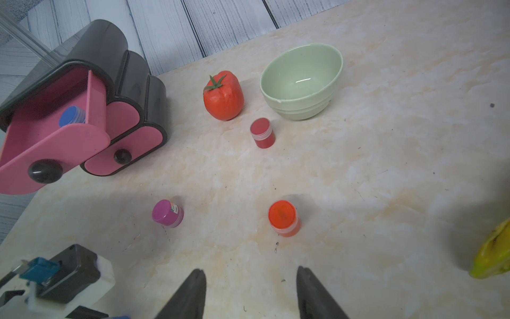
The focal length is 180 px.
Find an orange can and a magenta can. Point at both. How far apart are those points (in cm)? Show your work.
Orange can: pixel (284, 218), depth ≈ 19.0 cm
Magenta can: pixel (167, 212), depth ≈ 25.4 cm
Difference across the image ≈ 15.4 cm
Depth difference = 25.4 - 19.0 = 6.4 cm
Straight-line distance = sqrt(difference across the image^2 + depth difference^2) = sqrt(15.4^2 + 6.4^2) = 16.7 cm
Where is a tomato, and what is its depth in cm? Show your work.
Location: (224, 97)
Edge pixels: (204, 102), (241, 90)
Size in pixels = sqrt((241 - 204)^2 + (102 - 90)^2) = 39 px
True size ≈ 6.7 cm
Depth = focal length * true size / size in pixels = 180 * 6.7 / 39 = 30.9 cm
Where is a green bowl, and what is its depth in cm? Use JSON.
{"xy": [300, 79], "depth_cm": 29.6}
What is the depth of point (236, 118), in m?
0.340
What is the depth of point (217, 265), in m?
0.224
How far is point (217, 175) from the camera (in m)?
0.292
